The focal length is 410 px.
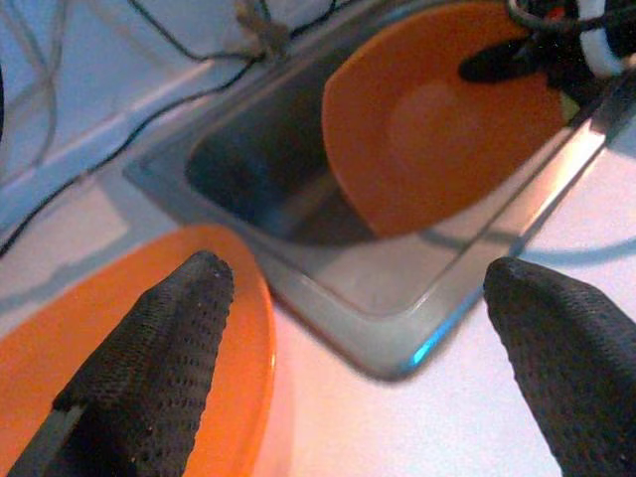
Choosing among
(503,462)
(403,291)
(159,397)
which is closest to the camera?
(159,397)

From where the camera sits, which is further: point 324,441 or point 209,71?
point 209,71

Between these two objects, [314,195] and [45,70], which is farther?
[314,195]

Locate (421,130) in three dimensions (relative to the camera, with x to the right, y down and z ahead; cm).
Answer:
(9.6, -10.5, 37.4)

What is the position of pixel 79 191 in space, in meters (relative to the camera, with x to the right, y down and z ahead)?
(-0.276, -0.060, 0.460)

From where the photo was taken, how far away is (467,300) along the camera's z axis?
195 mm

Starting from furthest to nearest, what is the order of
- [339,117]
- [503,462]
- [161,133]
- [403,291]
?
[161,133]
[339,117]
[403,291]
[503,462]

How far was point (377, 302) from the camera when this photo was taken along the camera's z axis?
0.212 meters

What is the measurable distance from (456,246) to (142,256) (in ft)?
0.653

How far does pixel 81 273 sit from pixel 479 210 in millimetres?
316

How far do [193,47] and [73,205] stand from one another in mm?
245

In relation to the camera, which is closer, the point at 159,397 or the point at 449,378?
the point at 159,397

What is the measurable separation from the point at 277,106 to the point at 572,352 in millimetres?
497

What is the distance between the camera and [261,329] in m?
0.202

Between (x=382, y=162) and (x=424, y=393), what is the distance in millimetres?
269

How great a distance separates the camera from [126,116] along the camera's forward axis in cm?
49.6

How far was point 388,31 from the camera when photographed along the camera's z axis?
34.7cm

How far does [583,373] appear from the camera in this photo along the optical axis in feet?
0.214

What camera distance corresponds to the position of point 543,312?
0.252ft

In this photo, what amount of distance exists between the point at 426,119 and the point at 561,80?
12.5cm

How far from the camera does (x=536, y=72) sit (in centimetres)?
26.8

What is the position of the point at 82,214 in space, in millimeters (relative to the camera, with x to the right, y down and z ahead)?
(-246, -31, 417)

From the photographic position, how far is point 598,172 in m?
0.226
